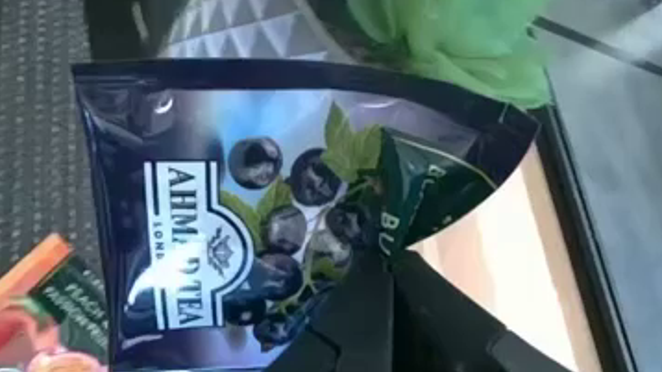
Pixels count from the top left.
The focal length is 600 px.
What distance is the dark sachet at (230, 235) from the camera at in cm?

10.8

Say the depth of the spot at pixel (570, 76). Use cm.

279.7

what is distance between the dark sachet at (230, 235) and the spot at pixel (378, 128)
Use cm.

3.3

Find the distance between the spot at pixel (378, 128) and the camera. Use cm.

10.7

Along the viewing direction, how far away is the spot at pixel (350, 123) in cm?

10.7

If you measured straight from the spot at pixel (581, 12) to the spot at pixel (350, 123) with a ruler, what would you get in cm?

342.6

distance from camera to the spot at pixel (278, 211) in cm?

10.8

